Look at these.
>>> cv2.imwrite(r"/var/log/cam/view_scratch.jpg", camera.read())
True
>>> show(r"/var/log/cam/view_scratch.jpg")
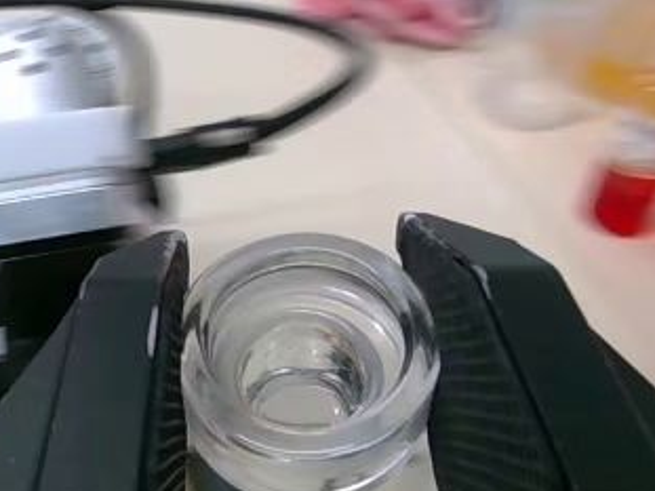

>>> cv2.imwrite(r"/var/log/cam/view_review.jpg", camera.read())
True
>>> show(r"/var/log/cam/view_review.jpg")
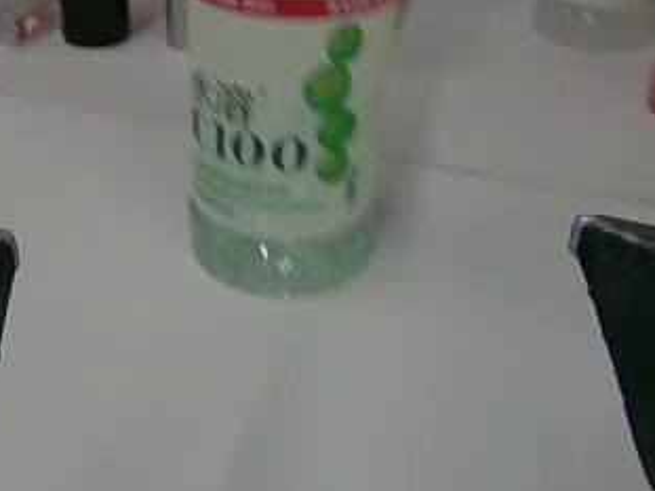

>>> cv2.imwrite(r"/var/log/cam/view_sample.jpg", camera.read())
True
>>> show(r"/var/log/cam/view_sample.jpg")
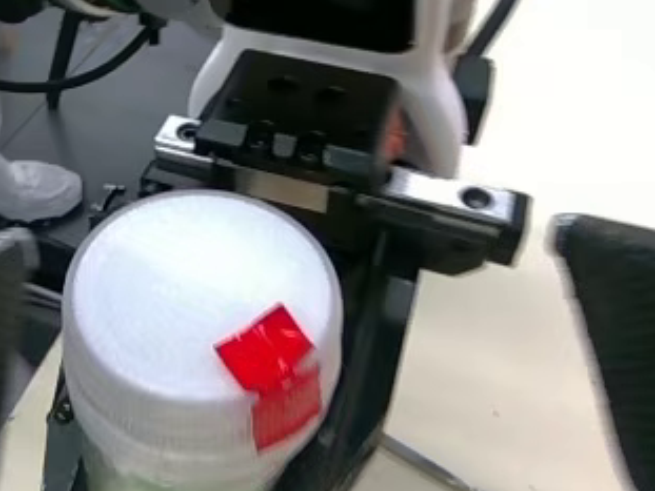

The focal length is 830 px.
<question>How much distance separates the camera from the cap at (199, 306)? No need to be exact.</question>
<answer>11 centimeters</answer>
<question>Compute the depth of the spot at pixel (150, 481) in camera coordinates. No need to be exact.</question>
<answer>12 centimeters</answer>
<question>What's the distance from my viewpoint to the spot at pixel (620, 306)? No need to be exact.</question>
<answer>9 centimeters</answer>
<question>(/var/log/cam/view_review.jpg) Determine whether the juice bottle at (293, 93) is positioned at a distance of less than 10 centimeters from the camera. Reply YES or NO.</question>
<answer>NO</answer>
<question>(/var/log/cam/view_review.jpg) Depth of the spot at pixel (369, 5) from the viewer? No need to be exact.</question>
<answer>23 centimeters</answer>
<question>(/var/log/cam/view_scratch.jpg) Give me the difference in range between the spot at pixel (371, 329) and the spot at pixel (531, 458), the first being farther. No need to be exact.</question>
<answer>3 centimeters</answer>
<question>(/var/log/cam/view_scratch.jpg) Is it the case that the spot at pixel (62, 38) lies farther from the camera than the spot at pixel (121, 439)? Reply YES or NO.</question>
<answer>YES</answer>
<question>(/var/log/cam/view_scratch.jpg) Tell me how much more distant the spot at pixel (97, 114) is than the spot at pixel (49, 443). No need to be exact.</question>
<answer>15 centimeters</answer>
